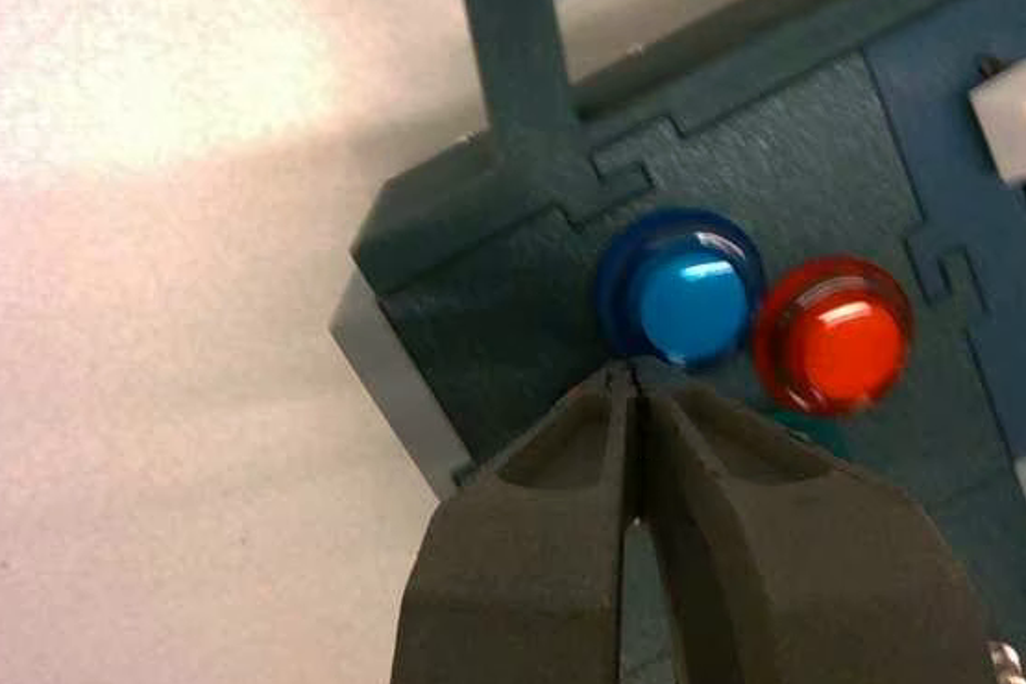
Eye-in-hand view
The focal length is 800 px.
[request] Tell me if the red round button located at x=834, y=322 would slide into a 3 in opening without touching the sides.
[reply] yes
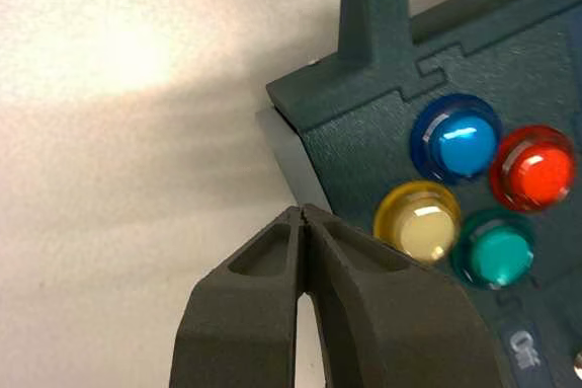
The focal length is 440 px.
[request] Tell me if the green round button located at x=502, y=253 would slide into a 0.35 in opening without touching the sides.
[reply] no
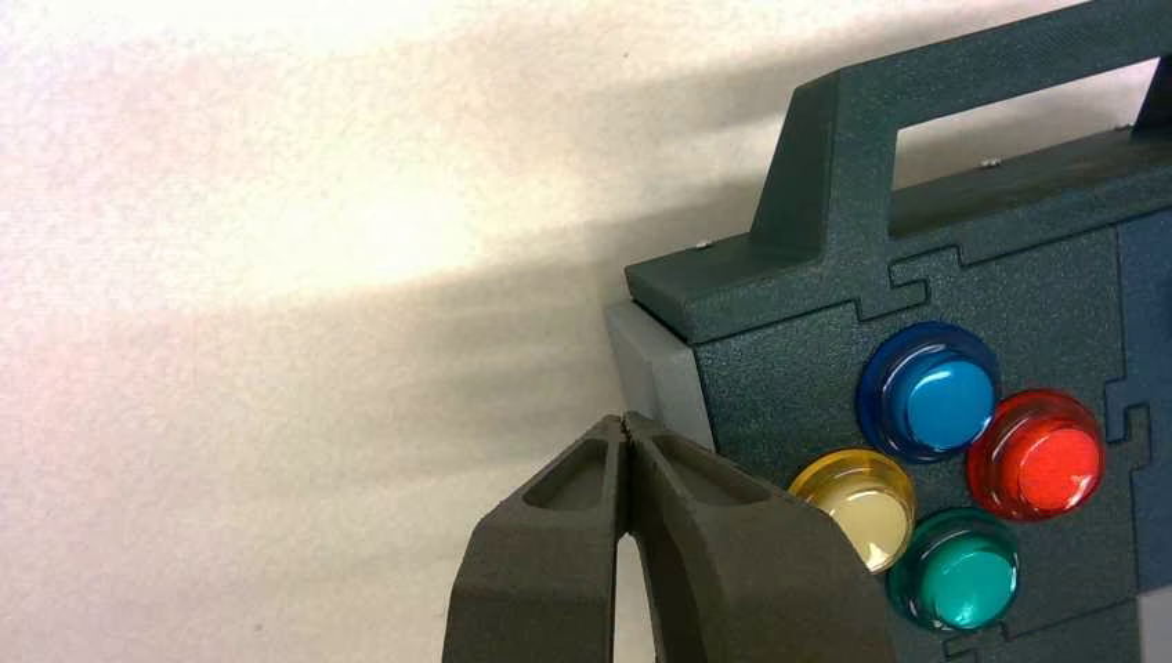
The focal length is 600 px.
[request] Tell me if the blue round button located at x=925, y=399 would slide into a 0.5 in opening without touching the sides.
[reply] no
